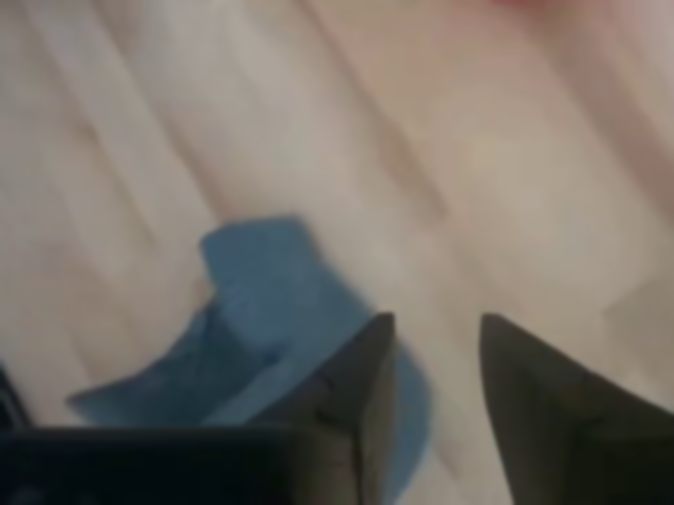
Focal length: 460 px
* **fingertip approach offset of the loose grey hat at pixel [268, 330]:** 12 centimeters
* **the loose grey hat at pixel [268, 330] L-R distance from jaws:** Left 8 centimeters
